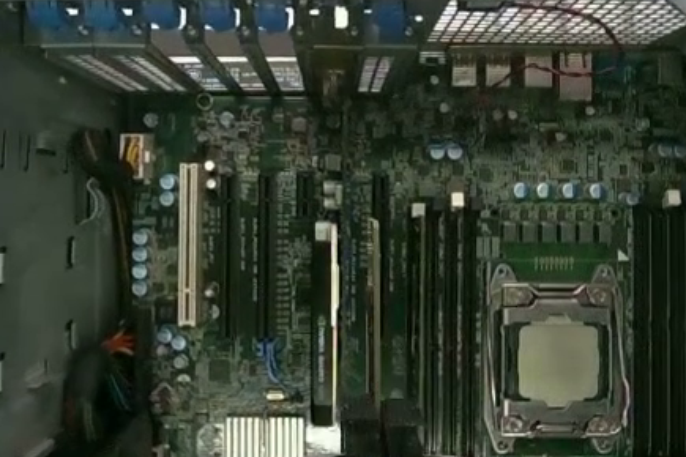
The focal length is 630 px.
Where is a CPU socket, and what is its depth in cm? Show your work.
Position in the image: (555, 382)
Opposite edges: (554, 284), (557, 437)
Apparent span = sqrt((557 - 554)^2 + (437 - 284)^2) = 153 px
Actual span ≈ 8.2 cm
Distance from the camera = focal length * actual span / apparent span = 630 * 8.2 / 153 = 33.8 cm
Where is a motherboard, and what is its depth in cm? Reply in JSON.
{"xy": [483, 249], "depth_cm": 34.1}
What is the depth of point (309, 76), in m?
0.29
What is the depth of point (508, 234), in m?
0.34
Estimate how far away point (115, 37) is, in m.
0.23
